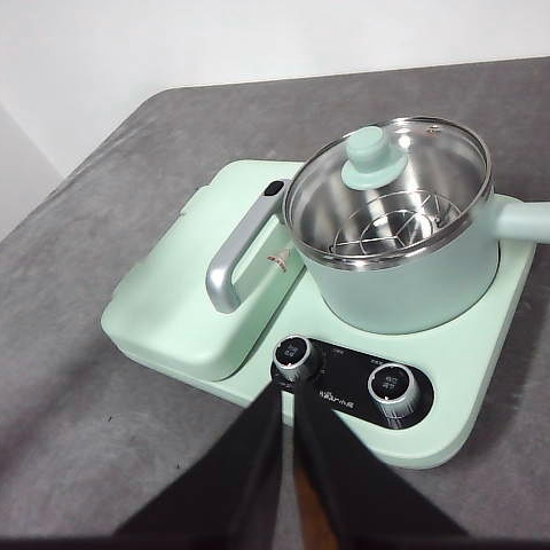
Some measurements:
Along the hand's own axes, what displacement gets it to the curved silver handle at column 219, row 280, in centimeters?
left: 5.5, down: 8.8, forward: 29.4
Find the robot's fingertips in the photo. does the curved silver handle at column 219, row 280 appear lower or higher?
higher
